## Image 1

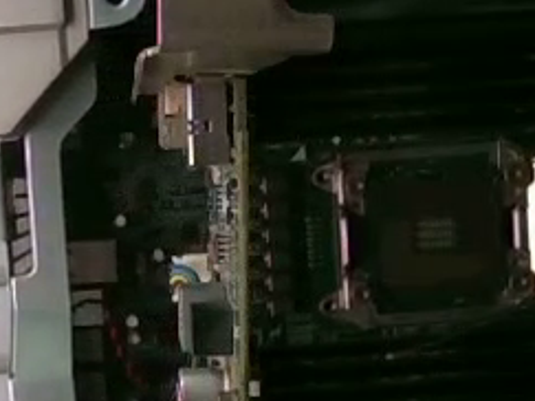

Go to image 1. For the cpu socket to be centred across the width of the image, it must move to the left.
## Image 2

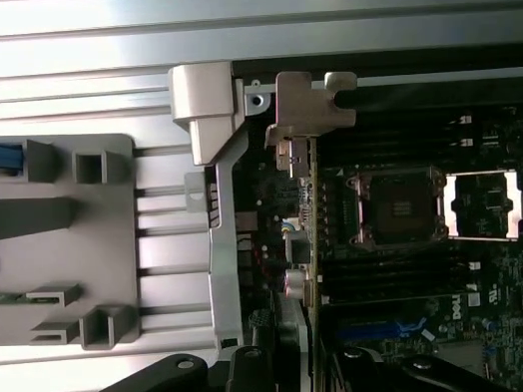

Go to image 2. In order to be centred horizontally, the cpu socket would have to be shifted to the left.
